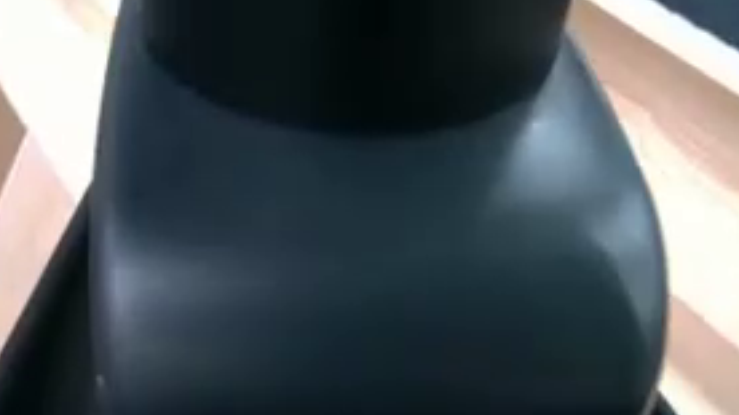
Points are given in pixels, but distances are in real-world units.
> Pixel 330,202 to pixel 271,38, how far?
Roughly 1.2cm
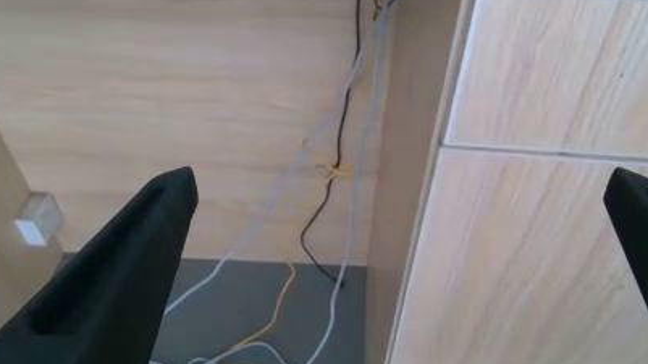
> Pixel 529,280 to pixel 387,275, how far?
Roughly 21.7cm
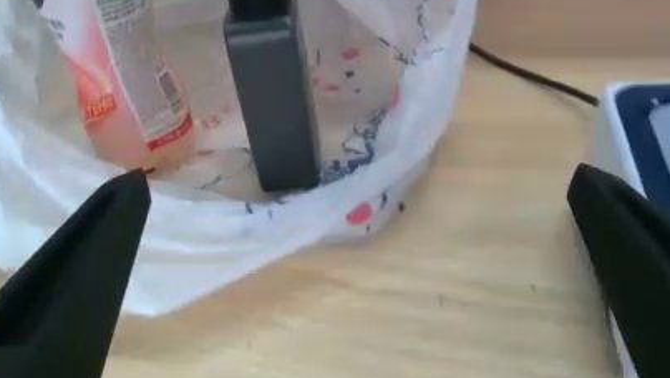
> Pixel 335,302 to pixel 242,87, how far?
Roughly 12.1cm
